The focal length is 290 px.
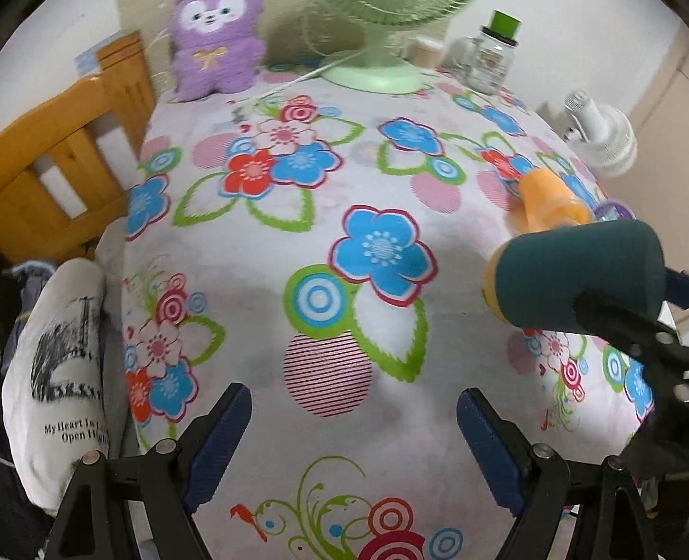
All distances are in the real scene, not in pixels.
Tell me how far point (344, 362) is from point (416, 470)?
0.09 m

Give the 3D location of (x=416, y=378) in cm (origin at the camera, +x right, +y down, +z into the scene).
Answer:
(4.9, 6.6, 18.6)

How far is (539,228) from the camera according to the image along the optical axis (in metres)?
0.23

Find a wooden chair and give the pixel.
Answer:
[50,161]

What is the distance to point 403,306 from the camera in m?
0.21

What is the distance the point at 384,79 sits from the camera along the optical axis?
1.200 feet

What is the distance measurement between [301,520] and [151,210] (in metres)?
0.29

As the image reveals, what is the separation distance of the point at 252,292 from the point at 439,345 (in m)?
0.14

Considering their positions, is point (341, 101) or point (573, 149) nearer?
point (341, 101)

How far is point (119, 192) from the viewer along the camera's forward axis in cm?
45.7

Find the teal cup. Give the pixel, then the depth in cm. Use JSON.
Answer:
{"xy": [578, 273], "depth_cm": 9.9}

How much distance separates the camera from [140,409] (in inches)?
6.06

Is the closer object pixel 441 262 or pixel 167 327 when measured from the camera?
pixel 167 327

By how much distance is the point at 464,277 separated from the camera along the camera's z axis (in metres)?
0.23

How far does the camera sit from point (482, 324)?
0.689 ft

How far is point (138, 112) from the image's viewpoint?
0.33 meters

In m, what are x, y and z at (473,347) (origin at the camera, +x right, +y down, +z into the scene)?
(0.097, 0.049, 0.200)

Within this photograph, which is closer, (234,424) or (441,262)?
(234,424)

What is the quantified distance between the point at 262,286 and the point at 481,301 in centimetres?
17.2
